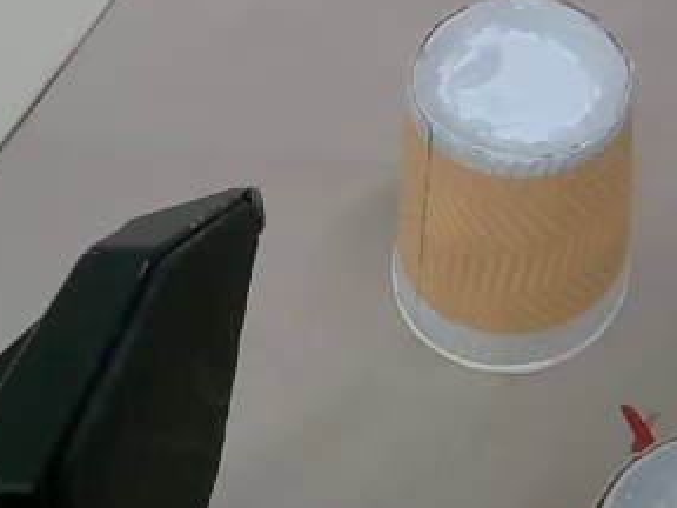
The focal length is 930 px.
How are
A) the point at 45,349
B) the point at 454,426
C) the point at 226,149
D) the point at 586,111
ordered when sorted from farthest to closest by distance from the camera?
1. the point at 226,149
2. the point at 454,426
3. the point at 586,111
4. the point at 45,349

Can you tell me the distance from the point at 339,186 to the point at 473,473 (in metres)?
0.101

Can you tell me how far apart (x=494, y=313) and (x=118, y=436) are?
17.3 centimetres

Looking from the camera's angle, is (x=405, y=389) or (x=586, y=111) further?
(x=405, y=389)

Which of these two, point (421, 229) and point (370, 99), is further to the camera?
point (370, 99)

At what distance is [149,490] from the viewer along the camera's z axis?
0.077m

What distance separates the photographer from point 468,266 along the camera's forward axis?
8.77 inches

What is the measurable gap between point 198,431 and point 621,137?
0.143m

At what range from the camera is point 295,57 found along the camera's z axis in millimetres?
330

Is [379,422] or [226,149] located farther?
[226,149]

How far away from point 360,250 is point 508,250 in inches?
2.98

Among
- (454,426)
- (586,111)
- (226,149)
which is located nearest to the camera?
(586,111)

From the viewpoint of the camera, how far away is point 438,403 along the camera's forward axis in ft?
0.827

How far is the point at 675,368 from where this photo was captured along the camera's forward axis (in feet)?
0.806

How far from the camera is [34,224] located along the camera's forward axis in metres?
0.304

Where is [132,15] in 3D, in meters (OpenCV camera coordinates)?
(-0.076, -0.089, 0.353)

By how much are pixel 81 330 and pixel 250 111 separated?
252 mm

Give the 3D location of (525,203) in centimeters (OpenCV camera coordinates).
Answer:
(4.1, -1.1, 20.1)

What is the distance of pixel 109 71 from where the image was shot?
33.7 cm

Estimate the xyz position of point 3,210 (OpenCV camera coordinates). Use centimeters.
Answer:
(-10.3, -1.4, 30.9)

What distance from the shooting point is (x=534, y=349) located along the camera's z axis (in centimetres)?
24.8

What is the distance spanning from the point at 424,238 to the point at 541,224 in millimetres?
32

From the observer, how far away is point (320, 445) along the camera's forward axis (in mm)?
252
